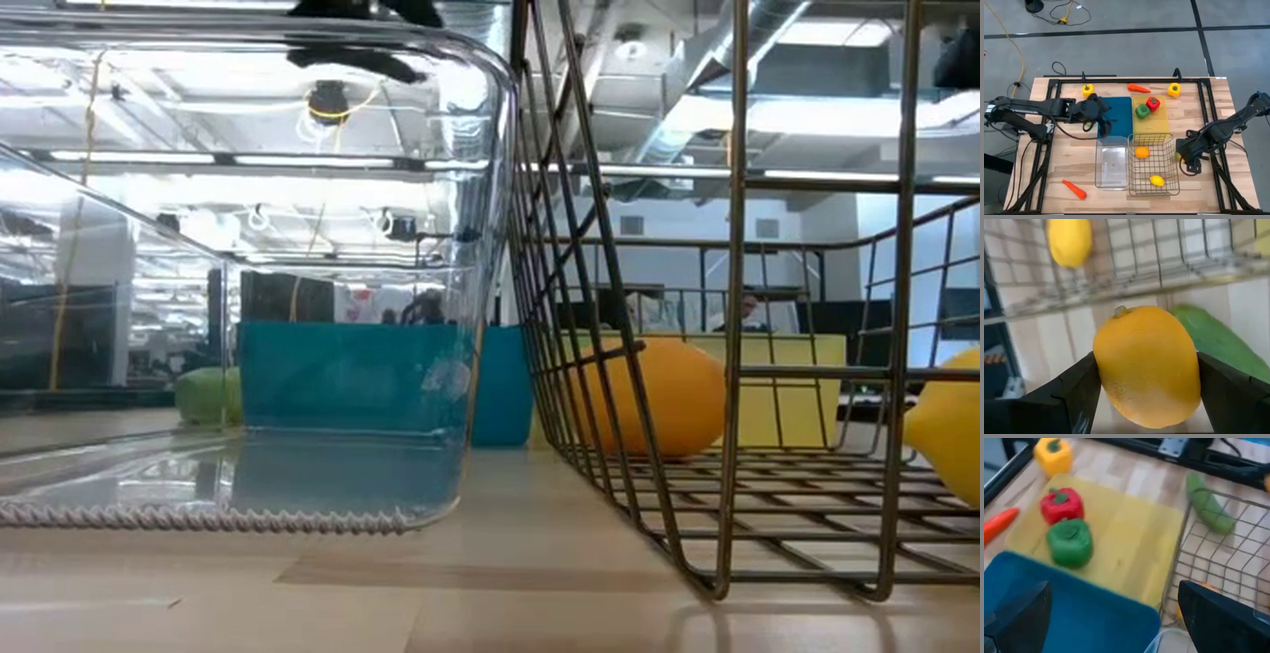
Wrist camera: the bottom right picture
Question: How far left/right must the TCP travel to sit in line with the blue tray at 1088,629?
Answer: About 19 mm left, I think.

Question: How far is the blue tray at 1088,629 from the tool's pointing line, up or down, in the wrist camera image?
Answer: Approximately 179 mm down.

Question: What advance is still needed to bring the fingertips level with the blue tray at 1088,629?
Answer: 200 mm ahead.

